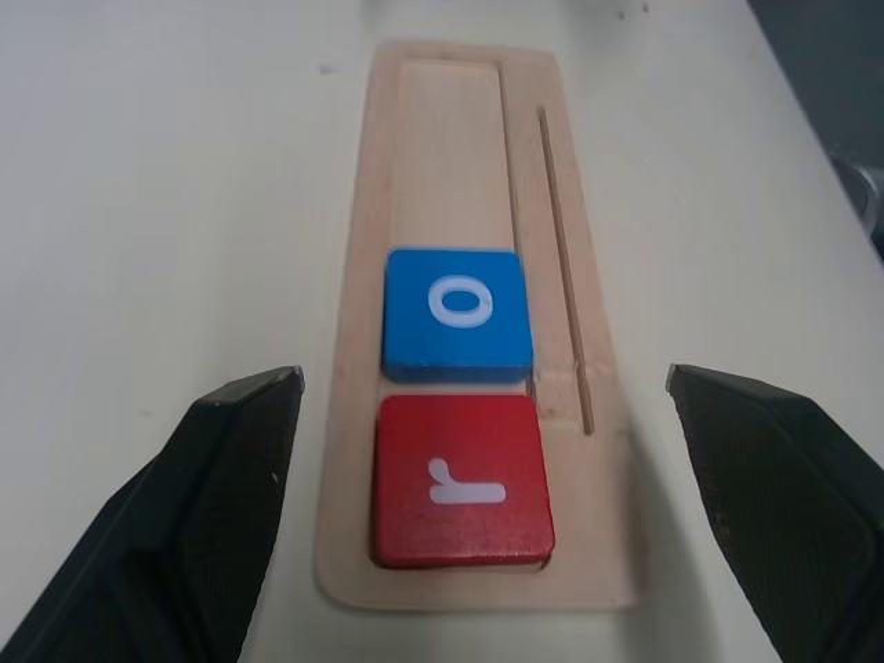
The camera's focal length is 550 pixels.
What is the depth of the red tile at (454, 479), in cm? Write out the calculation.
Physical size ~ 3.2 cm
Endpoints: (375, 482), (545, 477)
Size in pixels = sqrt((545 - 375)**2 + (482 - 477)**2) = 170 px
Distance = focal length * physical size / size in pixels = 550 * 3.2 / 170 = 10.4 cm
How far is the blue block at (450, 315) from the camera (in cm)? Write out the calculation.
Physical size ~ 3.3 cm
Endpoints: (384, 315), (528, 315)
Size in pixels = 528 - 384 = 144 px
Distance = focal length * physical size / size in pixels = 550 * 3.3 / 144 = 12.6 cm
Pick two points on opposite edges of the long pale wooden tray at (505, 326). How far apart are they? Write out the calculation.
Physical size ~ 6.8 cm
Endpoints: (339, 326), (607, 326)
Size in pixels = 607 - 339 = 268 px
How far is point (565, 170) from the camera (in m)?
0.170
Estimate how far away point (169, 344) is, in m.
0.133
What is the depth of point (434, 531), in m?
0.098
